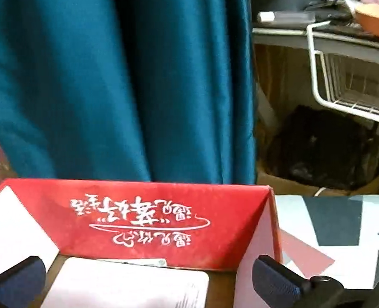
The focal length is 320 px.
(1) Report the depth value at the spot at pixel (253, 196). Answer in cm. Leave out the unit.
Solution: 29.4
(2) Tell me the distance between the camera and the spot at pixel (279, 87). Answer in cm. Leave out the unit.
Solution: 89.5
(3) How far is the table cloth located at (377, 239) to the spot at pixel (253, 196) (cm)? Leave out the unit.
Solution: 23.9
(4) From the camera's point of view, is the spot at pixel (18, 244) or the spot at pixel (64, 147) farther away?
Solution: spot at pixel (64, 147)
